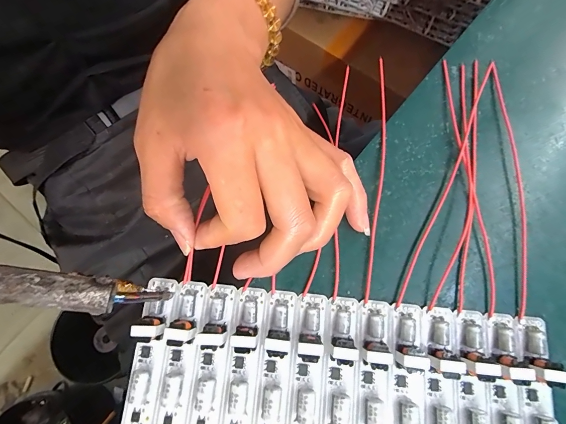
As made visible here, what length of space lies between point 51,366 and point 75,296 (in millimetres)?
1015

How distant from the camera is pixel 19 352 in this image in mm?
867

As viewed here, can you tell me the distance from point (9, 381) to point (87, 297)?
1.075 metres

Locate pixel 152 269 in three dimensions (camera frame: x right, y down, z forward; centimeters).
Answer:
(-13.3, 5.9, 31.8)

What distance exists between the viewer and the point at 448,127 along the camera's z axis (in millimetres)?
178

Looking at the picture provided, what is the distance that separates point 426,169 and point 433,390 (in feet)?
0.357

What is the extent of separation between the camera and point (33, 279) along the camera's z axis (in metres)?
0.111

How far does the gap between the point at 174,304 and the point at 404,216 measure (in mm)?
127

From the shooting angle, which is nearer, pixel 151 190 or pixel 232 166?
pixel 232 166

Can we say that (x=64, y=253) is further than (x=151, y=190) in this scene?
Yes

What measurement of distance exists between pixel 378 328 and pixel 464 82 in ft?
0.488

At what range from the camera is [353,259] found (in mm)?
161

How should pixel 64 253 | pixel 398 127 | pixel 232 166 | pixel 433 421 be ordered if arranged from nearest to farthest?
pixel 232 166
pixel 433 421
pixel 398 127
pixel 64 253

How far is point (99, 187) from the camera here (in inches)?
10.85

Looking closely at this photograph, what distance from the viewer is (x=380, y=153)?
0.569ft

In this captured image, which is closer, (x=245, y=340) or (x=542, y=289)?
(x=245, y=340)

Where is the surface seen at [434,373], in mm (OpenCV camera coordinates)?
(70, 75, 145)

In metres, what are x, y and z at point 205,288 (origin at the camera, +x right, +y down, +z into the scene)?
(-0.039, 0.039, 0.157)

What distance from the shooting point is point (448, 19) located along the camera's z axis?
0.506m

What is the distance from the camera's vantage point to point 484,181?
177 mm

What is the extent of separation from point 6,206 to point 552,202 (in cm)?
125.9

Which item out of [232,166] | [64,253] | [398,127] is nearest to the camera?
[232,166]

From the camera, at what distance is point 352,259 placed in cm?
16.1
